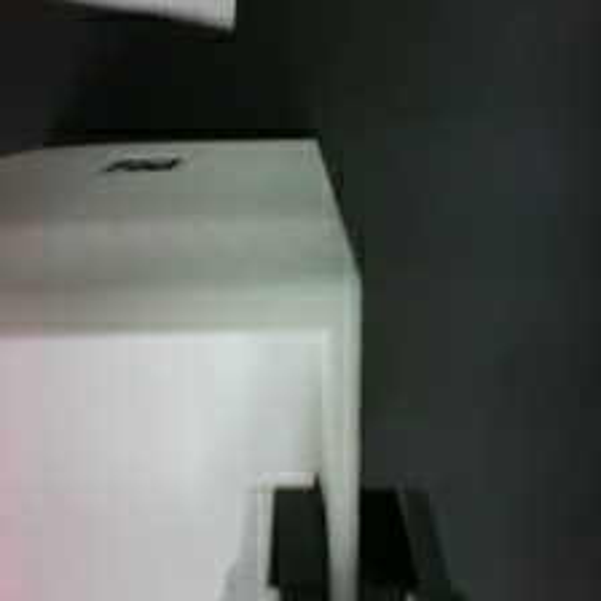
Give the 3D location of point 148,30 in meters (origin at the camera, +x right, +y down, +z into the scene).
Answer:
(-0.064, -0.061, 0.175)

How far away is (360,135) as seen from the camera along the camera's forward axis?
7.23 inches

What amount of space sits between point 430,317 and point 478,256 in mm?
26

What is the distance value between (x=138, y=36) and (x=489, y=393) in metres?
0.181

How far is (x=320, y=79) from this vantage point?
180 millimetres

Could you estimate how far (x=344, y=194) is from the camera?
18.7cm

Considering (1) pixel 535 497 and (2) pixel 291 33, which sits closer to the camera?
(2) pixel 291 33

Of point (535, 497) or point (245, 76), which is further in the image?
point (535, 497)

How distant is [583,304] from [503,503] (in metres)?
0.066

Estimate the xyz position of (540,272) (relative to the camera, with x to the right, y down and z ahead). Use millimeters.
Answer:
(109, -6, 196)

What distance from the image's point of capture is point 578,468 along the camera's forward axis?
0.695ft

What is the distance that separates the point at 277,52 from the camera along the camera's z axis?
17.8cm

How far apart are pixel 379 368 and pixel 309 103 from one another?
0.076 metres

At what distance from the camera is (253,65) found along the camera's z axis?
0.178m

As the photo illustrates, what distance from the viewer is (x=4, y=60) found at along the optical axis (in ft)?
0.569

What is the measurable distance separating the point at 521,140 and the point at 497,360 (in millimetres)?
57

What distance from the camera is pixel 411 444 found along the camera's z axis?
205 mm

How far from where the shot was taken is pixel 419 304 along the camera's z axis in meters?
0.195

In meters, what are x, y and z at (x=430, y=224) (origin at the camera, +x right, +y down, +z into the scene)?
(0.057, -0.018, 0.190)

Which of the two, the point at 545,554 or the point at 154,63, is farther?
the point at 545,554

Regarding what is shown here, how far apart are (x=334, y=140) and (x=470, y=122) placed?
6.0 cm
